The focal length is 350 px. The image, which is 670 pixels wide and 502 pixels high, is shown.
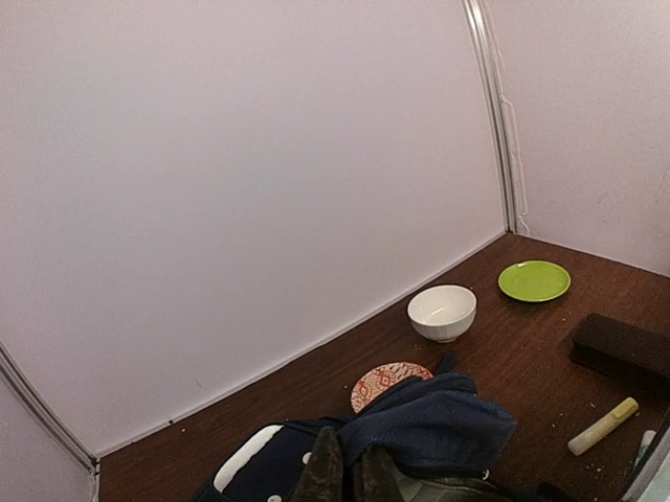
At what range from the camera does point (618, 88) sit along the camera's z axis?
0.510m

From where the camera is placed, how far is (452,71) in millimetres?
720

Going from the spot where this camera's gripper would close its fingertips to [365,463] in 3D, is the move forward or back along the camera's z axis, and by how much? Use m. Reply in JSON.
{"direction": "back", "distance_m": 0.020}

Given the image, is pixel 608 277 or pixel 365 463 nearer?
pixel 365 463

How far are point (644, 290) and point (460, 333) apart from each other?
15.66 inches

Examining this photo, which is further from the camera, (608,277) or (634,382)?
(608,277)

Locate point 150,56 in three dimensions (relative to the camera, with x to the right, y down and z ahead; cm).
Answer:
(-30.6, -32.4, 43.5)

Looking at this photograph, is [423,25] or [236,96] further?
[423,25]

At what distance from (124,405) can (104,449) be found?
0.424ft

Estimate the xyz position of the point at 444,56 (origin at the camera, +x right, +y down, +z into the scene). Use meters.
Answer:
(0.233, -0.475, 0.700)

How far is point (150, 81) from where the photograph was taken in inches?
17.60

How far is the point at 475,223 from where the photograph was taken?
0.864 metres

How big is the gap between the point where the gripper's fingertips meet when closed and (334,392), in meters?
0.496

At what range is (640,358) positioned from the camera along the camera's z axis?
363 millimetres

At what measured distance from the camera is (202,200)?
0.540m

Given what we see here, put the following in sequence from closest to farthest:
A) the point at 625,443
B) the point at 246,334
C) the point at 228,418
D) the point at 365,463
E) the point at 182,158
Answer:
the point at 365,463
the point at 625,443
the point at 182,158
the point at 228,418
the point at 246,334

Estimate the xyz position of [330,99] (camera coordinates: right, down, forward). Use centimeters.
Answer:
(-2.5, -29.8, 60.2)

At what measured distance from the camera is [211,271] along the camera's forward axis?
0.574 metres

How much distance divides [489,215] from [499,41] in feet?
1.523

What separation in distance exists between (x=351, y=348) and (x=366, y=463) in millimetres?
595

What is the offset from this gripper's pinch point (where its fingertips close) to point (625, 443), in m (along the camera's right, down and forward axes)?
(0.348, 0.173, 0.206)

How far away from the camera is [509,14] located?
632 millimetres

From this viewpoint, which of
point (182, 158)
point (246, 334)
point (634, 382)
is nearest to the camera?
point (634, 382)

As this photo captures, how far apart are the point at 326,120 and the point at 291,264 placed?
27.2 cm

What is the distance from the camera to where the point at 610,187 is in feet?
2.075

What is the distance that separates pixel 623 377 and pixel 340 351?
0.494 metres

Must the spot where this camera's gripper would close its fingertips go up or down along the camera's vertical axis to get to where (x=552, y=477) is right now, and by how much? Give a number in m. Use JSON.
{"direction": "down", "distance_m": 0.199}
